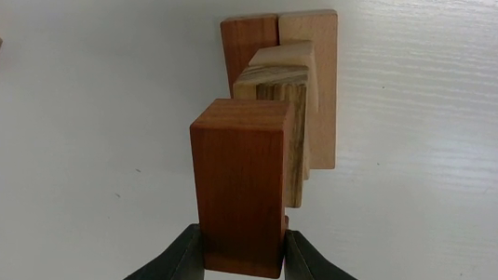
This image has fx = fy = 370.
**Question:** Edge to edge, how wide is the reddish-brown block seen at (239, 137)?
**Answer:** 2.9cm

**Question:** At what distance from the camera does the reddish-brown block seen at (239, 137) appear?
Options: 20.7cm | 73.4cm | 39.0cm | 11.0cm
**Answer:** 11.0cm

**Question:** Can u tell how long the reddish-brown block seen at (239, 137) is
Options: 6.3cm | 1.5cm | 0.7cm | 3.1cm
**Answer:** 6.3cm

